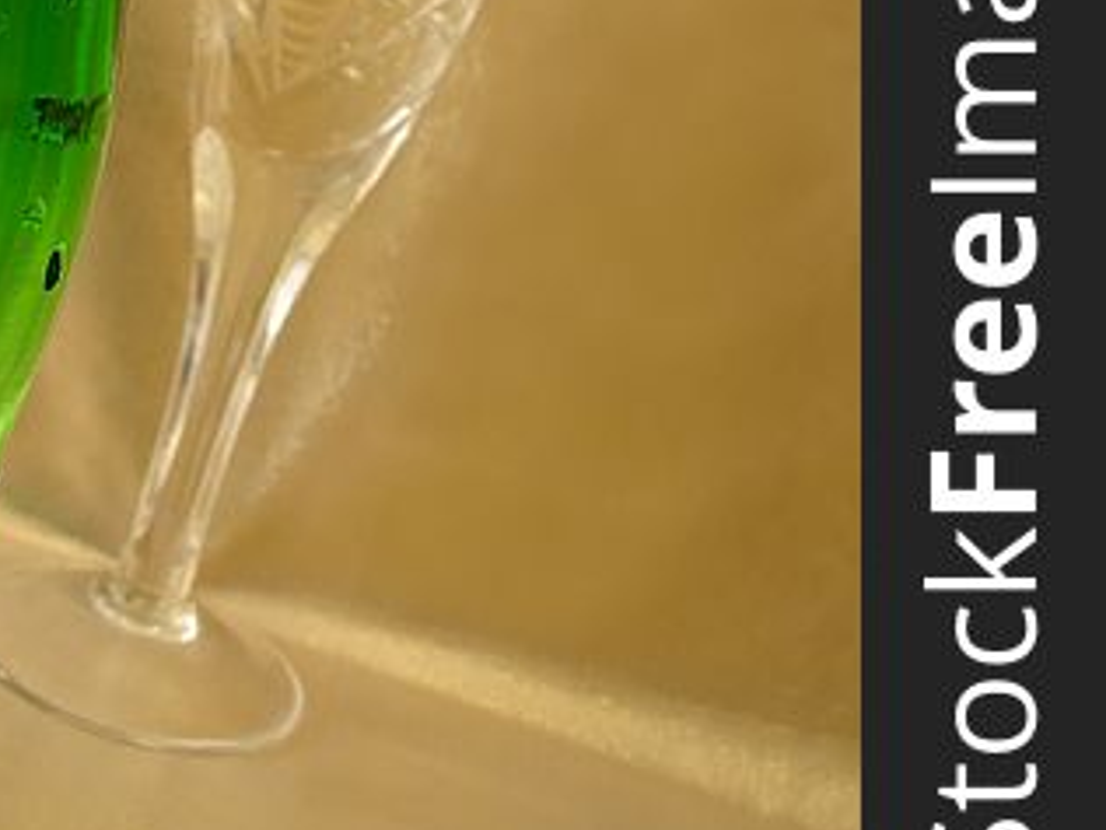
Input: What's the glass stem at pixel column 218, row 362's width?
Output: around 13 mm
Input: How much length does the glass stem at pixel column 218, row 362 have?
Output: around 78 mm
